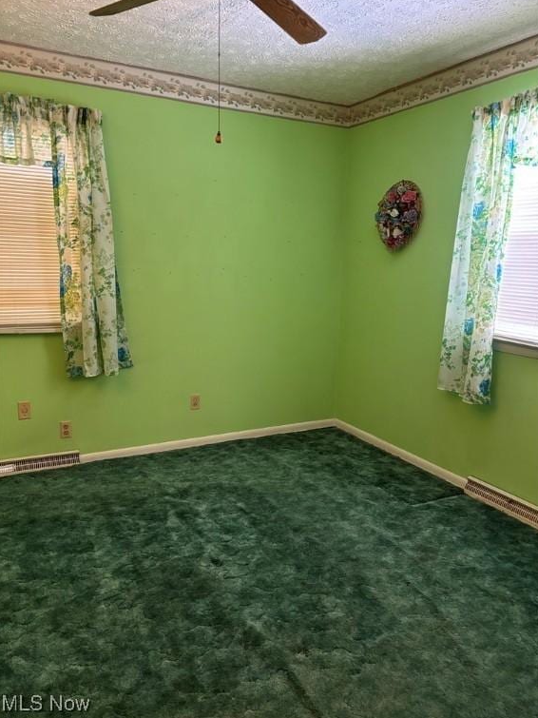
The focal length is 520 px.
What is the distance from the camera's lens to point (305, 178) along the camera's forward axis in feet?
13.4

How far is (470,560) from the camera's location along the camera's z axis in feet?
8.32

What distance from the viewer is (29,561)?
242 cm

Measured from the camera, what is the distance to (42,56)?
3104 millimetres

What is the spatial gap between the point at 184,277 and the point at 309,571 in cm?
222

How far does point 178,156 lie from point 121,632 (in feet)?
9.63

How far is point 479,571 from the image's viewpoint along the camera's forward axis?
8.05 feet

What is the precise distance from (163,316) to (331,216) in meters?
1.62

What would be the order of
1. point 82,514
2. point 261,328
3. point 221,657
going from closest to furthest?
1. point 221,657
2. point 82,514
3. point 261,328

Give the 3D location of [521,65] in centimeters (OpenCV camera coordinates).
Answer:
(137, -159, 280)

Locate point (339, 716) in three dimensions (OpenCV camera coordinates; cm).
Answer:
(23, 115, 166)

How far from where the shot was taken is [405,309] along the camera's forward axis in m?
3.72

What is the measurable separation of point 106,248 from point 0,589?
80.1 inches

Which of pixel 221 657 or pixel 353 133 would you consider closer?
pixel 221 657

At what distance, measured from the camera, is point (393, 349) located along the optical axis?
3846mm

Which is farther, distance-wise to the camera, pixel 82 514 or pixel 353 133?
pixel 353 133

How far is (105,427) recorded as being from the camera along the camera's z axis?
365 centimetres

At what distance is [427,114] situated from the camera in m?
3.42

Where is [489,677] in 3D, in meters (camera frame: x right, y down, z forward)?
(0.78, 1.12, 1.82)

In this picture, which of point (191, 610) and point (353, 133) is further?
point (353, 133)

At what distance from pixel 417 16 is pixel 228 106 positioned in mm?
1537

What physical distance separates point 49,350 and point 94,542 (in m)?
1.38

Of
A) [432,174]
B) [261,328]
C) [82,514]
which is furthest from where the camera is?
[261,328]
